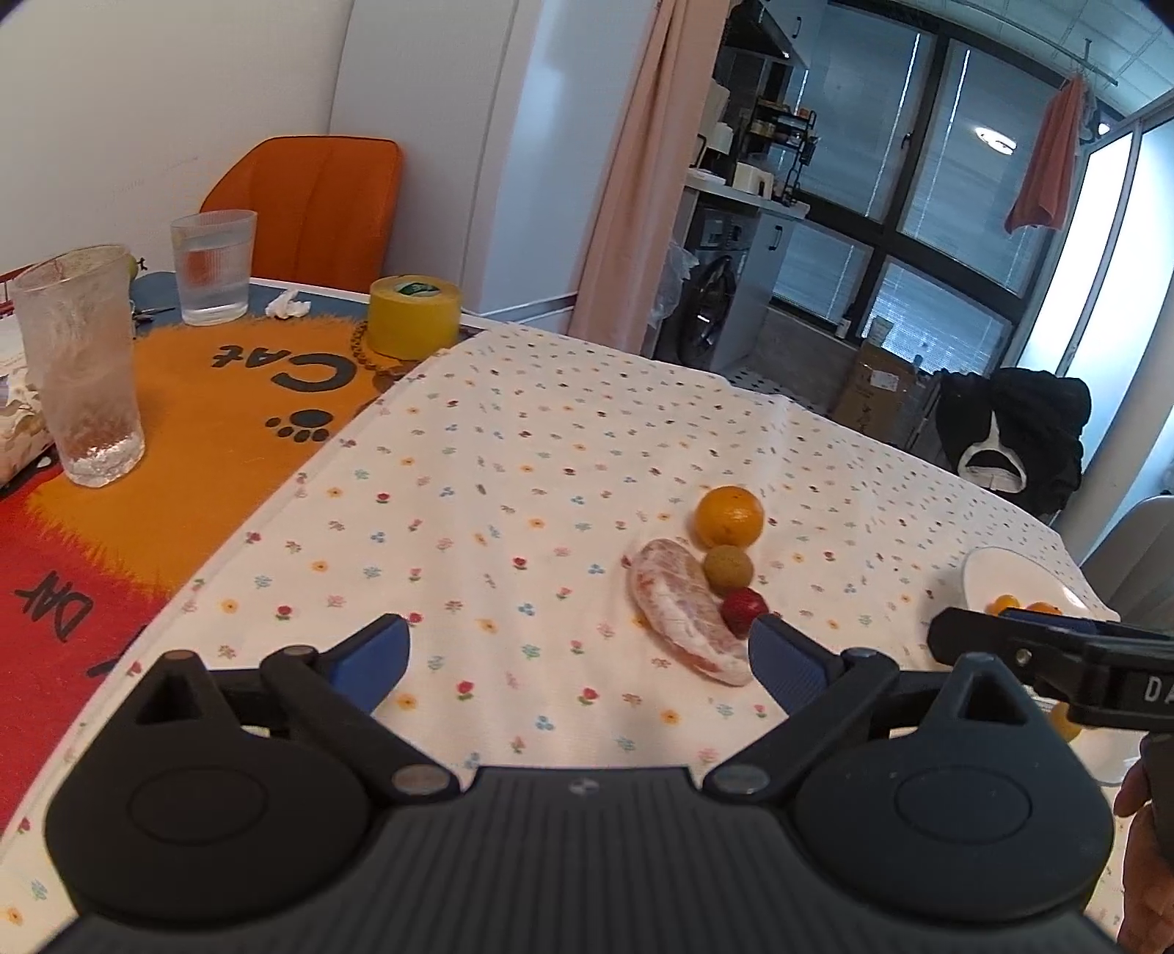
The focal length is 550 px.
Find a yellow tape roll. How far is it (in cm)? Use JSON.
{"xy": [414, 315], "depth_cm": 39.5}
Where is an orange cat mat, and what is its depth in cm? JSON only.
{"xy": [219, 410], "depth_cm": 30.6}
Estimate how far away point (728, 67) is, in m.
2.079
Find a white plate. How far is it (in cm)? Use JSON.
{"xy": [986, 579], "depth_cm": 29.9}
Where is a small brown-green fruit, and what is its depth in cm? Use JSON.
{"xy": [728, 569], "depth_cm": 26.5}
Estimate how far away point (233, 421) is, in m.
0.301
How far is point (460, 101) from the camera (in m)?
0.747
